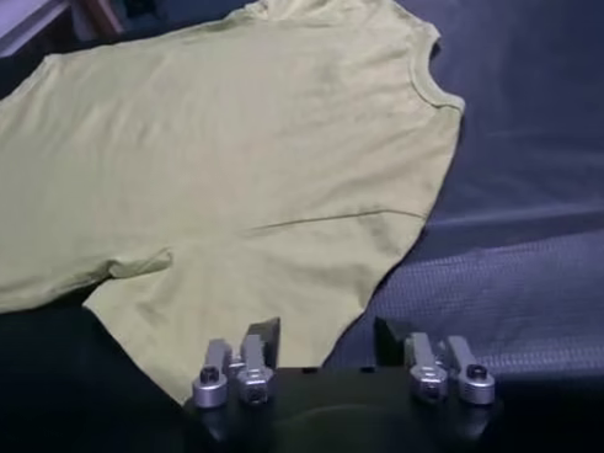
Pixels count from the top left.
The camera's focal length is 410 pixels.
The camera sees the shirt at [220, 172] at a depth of 14.1 in.
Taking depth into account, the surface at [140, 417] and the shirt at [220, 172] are 8.0 in apart.
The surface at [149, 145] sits 16.4 in from the camera.
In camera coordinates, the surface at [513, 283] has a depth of 9.0 in.
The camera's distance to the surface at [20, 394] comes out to 10.3 in.
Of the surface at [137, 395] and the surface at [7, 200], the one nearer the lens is the surface at [137, 395].
